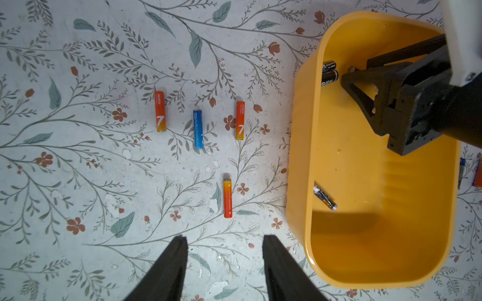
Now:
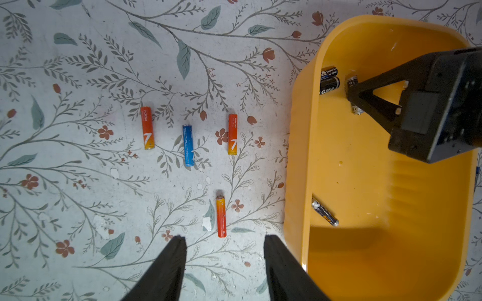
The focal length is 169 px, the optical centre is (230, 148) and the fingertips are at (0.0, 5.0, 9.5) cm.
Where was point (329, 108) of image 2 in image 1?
[328, 98]
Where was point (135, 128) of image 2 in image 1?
[148, 112]
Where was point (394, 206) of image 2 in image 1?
[388, 192]
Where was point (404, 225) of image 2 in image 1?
[397, 209]
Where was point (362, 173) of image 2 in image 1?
[358, 161]
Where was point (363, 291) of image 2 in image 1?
[361, 268]
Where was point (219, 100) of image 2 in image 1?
[228, 88]
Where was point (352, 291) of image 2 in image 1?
[351, 267]
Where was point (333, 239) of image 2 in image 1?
[333, 223]
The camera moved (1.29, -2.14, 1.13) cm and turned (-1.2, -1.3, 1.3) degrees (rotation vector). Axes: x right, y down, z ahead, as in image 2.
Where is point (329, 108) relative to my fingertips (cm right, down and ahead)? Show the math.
In image 1: (328, 98)
Lens distortion: small, but non-square pixels can throw off triangulation
Estimated depth ≈ 20.3 cm
Right of the camera ≈ 12.0 cm
Down from the camera ≈ -4.6 cm
From the fingertips = (right, down, depth) − fingertips = (12.0, -4.6, 20.3) − (0.0, 5.0, 9.5) = (12.0, -9.6, 10.8) cm
Between the fingers? no
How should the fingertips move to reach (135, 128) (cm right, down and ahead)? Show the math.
In image 1: (148, 112)
Lens distortion: small
With the camera's turn undone = (148, 112) rotated by (1.2, 1.3, -1.3) degrees = (152, 111)
Parallax in x = 152 − 135 = 17 px
Pixels from centre = 152 − 230 = -78 px
Depth = (focal length × move right − pixels from centre × move ahead) ÷ parallax = (169 × 1.29 − (-78) × 1.13) ÷ 17 = (218.01 − (-88.14)) ÷ 17 = 306.15 ÷ 17 = 18.0 cm
Right of the camera ≈ -10.0 cm
Down from the camera ≈ -2.0 cm
From the fingertips = (right, down, depth) − fingertips = (-10.0, -2.0, 18.0) − (0.0, 5.0, 9.5) = (-10.0, -7.0, 8.5) cm
Between the fingers? no
